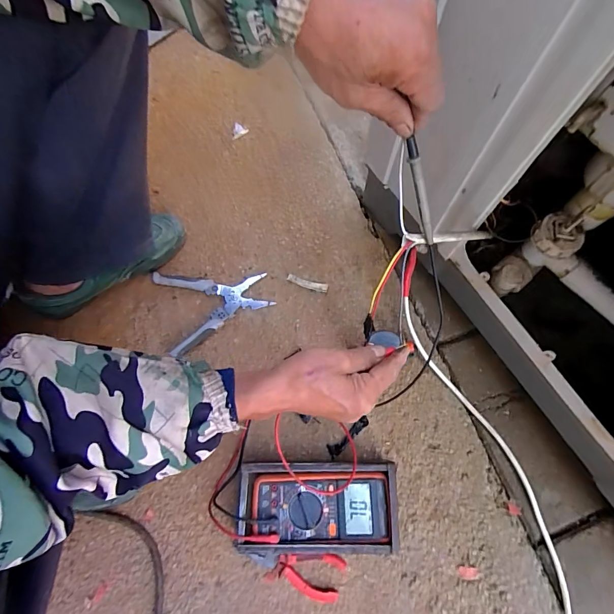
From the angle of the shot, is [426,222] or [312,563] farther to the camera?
[312,563]

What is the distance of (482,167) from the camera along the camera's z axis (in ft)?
1.282

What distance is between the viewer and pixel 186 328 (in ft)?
2.042

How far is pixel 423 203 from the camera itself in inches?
14.02

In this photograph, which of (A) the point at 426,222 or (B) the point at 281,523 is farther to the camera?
(B) the point at 281,523

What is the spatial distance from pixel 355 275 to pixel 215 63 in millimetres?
551

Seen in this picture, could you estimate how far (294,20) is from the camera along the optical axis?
23.2 centimetres

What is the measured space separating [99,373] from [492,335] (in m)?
0.529

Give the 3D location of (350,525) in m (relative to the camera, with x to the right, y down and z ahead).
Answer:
(0.057, 0.284, 0.490)

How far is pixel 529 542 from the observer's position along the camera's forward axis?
1.713ft

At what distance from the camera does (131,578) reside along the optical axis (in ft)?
1.666

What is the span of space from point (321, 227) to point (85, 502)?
0.544 metres

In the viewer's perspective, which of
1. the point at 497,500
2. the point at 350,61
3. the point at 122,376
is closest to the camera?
the point at 350,61

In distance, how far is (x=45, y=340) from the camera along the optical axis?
308 mm

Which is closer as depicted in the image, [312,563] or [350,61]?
[350,61]

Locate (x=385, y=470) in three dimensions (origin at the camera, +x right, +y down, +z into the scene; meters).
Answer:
(0.105, 0.218, 0.502)

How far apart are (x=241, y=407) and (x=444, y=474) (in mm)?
364

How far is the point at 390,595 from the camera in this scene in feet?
1.640

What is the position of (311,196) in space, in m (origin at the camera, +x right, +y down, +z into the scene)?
(0.009, -0.201, 0.691)

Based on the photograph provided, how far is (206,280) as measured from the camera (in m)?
0.626

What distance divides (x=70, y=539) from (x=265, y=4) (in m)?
0.657

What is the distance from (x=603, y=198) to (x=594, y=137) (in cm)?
7.7

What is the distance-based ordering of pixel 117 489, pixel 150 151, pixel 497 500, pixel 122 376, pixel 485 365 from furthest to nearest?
pixel 150 151 > pixel 485 365 > pixel 497 500 > pixel 117 489 > pixel 122 376
